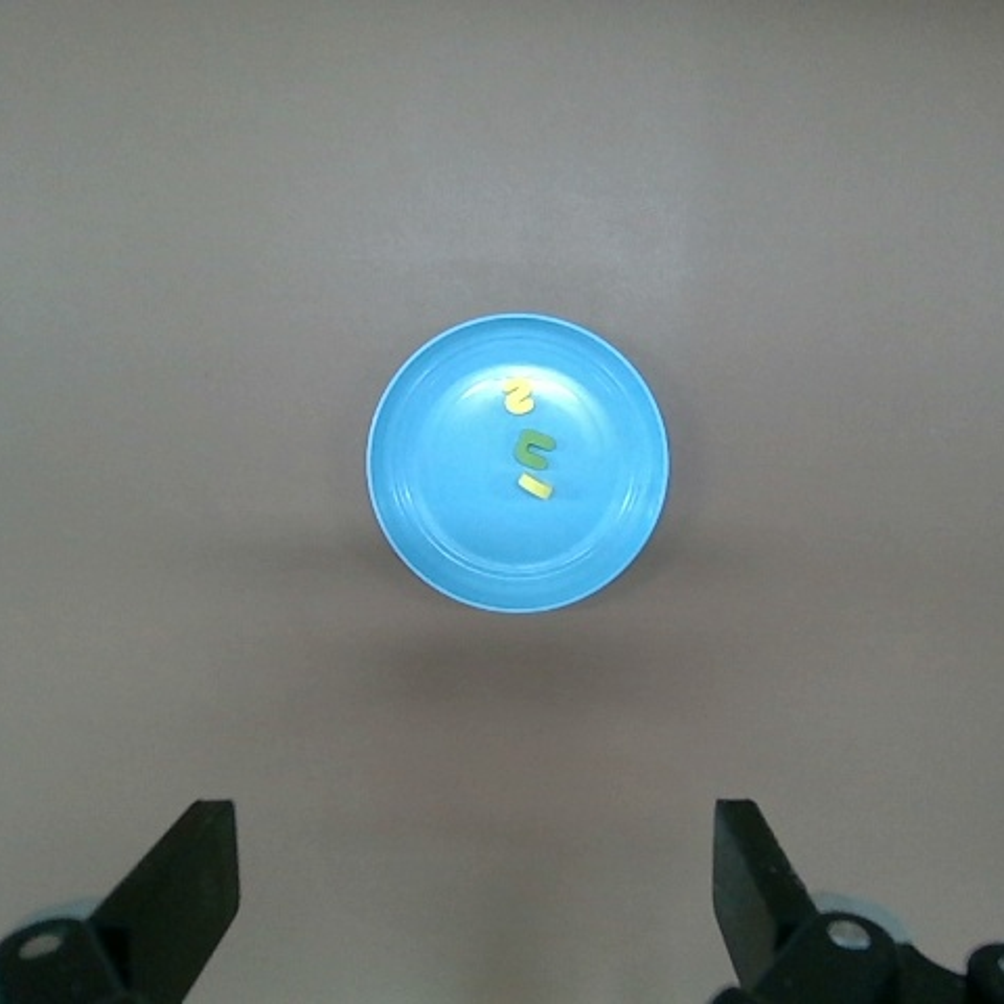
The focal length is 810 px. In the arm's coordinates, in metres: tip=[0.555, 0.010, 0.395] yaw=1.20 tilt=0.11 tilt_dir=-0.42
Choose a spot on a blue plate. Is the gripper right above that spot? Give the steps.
Blue plate: at (515, 461)
Where the gripper would land: (517, 490)
Error right in the picture ≈ -0.001 m
Error up in the picture ≈ 0.020 m
Picture right, in the arm's axes = (cos(yaw), sin(yaw)) = (cos(1.20), sin(1.20)) = (0.362, 0.932)
Picture up, in the arm's axes = (-sin(yaw), cos(yaw)) = (-0.932, 0.362)
Move = error right × picture right + error up × picture up = -0.001 × (0.362, 0.932) + 0.020 × (-0.932, 0.362) = (-0.019, 0.006) m
Goal = tip + move = (0.555, 0.010) + (-0.019, 0.006) = (0.536, 0.016) m
Distance to move = √((-0.019)² + 0.006²) = 0.01992 m
Lined up (within 0.02 m)? 0.01992 < 0.02, so yes
